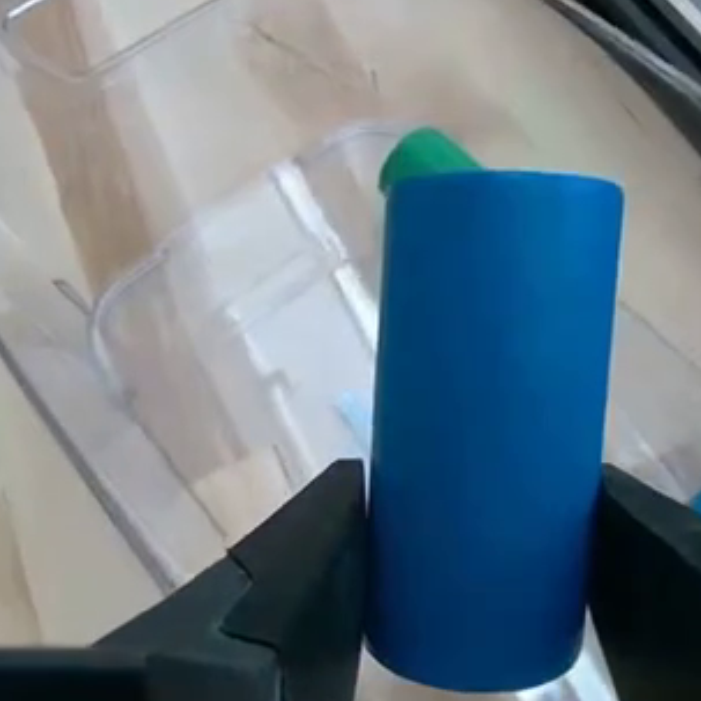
<question>Which half of the picture (left or right) would you mask so that the blue cylinder at (498, 408) stays visible?
Options: left | right</question>
<answer>left</answer>
<question>Swinging the camera left or right: which one points it more away from the blue cylinder at (498, 408)?
Options: left | right</question>
<answer>left</answer>
